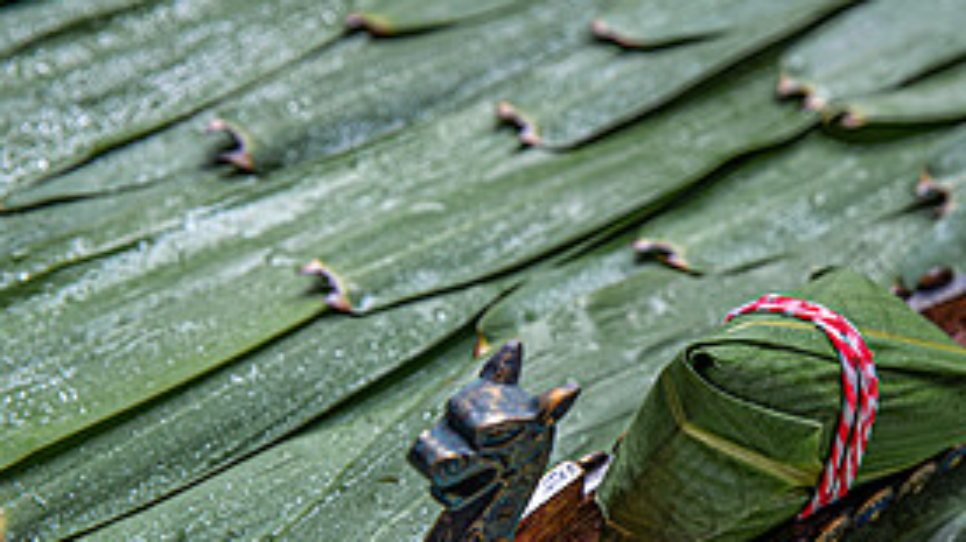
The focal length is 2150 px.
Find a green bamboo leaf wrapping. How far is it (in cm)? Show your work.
Position in the image: (778, 424)
Endpoints: (603, 512), (953, 344)
Size in the image = √((953 − 603)² + (512 − 344)²) = 388 px
Actual size ≈ 7.4 cm
Distance from the camera = focal length × actual size ÷ size in the image = 2150 × 7.4 ÷ 388 = 41.0 cm
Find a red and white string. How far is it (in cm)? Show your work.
Position in the image: (848, 393)
Endpoints: (813, 302), (852, 484)
Size in the image = √((852 − 813)² + (484 − 302)²) = 186 px
Actual size ≈ 3.6 cm
Distance from the camera = focal length × actual size ÷ size in the image = 2150 × 3.6 ÷ 186 = 41.6 cm
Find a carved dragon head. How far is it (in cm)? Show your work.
Position in the image: (491, 435)
Endpoints: (435, 498), (561, 386)
Size in the image = √((561 − 435)² + (498 − 386)²) = 169 px
Actual size ≈ 2.8 cm
Distance from the camera = focal length × actual size ÷ size in the image = 2150 × 2.8 ÷ 169 = 35.6 cm
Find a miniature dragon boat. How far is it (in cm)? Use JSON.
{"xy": [551, 526], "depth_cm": 42.3}
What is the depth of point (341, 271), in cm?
49.0
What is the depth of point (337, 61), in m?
0.546
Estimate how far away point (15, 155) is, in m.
0.506
